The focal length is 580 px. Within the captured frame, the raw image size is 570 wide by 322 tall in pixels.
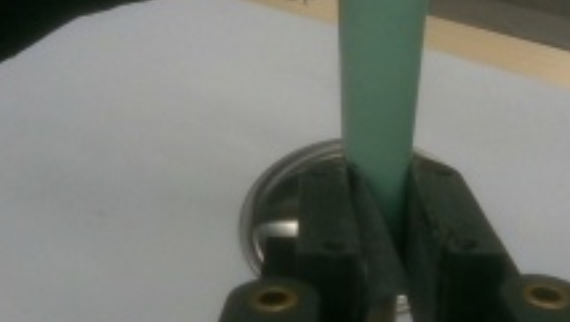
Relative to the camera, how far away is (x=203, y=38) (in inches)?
20.97

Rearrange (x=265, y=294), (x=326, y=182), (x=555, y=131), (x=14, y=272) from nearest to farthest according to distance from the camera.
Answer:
(x=265, y=294) → (x=326, y=182) → (x=14, y=272) → (x=555, y=131)

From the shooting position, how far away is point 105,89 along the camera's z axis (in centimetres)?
48.3

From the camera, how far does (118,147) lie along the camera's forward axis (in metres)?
0.428

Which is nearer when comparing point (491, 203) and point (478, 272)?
point (478, 272)

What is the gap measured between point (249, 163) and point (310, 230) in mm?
326

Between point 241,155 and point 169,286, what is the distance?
0.373 ft

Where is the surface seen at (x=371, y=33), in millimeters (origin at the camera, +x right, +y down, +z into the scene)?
(12, -18, 82)

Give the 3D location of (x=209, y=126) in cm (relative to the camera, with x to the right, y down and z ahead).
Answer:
(-5.6, -2.6, 43.9)

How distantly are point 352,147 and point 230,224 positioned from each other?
0.283 m

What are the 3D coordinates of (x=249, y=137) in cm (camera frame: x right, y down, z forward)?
(-2.5, -1.8, 42.7)

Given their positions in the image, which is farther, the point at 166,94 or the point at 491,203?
the point at 166,94

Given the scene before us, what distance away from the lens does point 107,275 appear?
13.56 inches

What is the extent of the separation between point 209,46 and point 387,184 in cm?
45.1

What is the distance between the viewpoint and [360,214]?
9.0cm

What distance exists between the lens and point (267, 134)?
0.427 metres

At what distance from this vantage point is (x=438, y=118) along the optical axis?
0.429m

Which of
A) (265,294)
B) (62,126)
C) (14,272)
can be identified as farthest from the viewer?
(62,126)

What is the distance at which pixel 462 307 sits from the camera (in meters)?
0.076

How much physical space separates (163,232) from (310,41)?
0.237 m

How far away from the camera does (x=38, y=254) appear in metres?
0.360

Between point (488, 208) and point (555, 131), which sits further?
point (555, 131)

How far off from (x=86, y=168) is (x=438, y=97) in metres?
0.267
